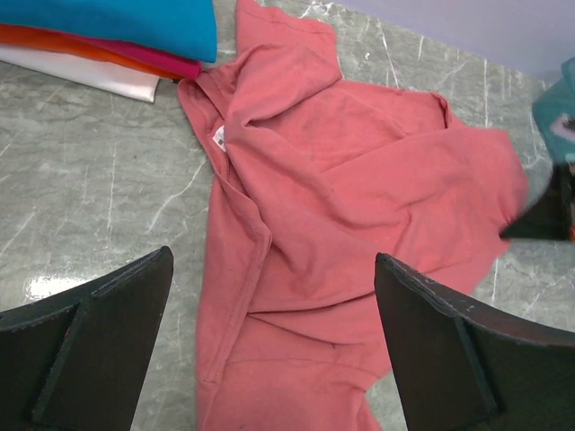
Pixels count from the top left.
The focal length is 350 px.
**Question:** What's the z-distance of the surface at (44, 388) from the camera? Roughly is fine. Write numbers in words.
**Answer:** seventy-three millimetres

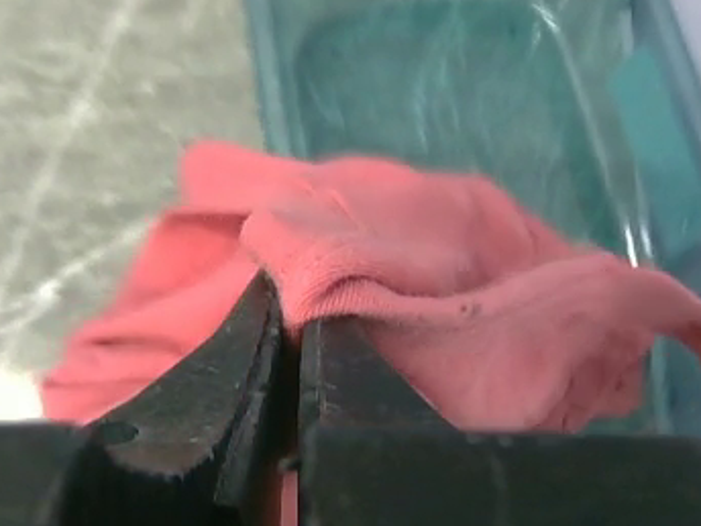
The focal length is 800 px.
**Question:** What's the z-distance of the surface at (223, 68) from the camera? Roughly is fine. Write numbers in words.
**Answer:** five hundred sixteen millimetres

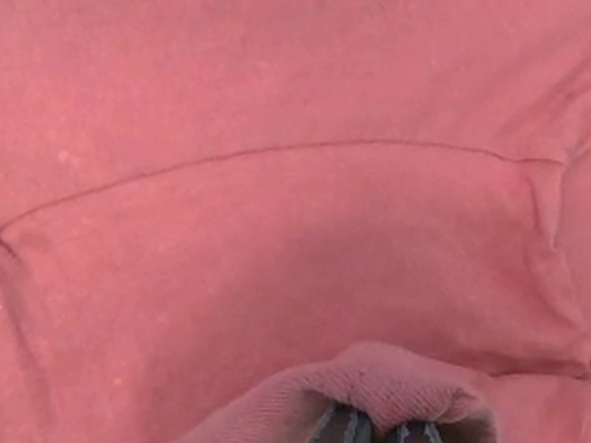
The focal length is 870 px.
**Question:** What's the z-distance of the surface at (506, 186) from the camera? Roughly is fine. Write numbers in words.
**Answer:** two hundred eighty-four millimetres

